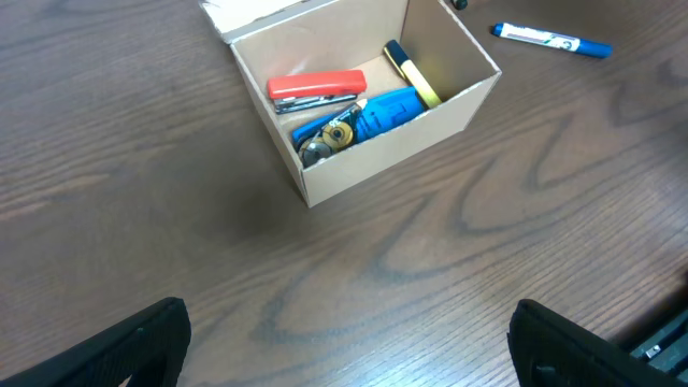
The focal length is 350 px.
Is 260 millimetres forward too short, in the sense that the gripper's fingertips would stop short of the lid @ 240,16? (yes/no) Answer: Yes
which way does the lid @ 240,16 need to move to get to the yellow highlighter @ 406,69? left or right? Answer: Right
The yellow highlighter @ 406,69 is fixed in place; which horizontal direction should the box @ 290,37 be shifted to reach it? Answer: Right
